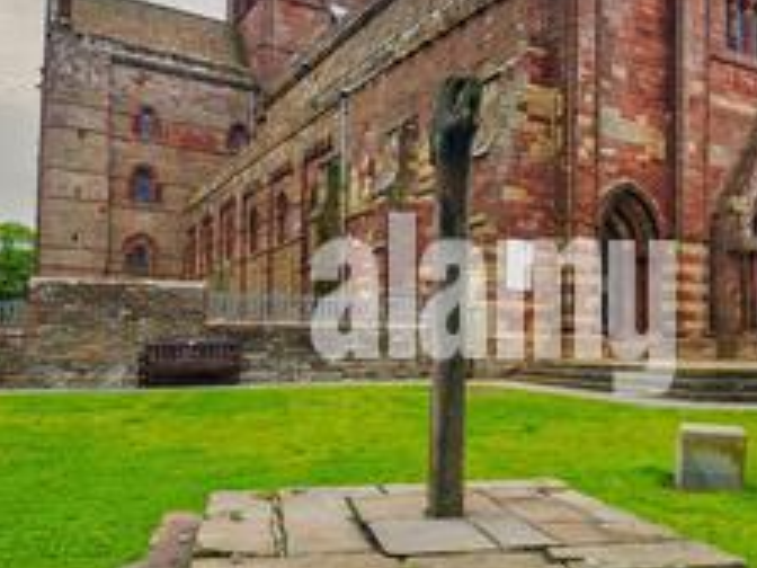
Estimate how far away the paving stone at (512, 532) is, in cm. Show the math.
Opposite edges: (473, 521), (550, 543)
Real size ≈ 33.0 cm
Size in pixels = sqrt((550 - 473)^2 + (543 - 521)^2) = 80 px
Focal length ≈ 830 px
Depth = focal length * real size / size in pixels = 830 * 33.0 / 80 = 342.4 cm
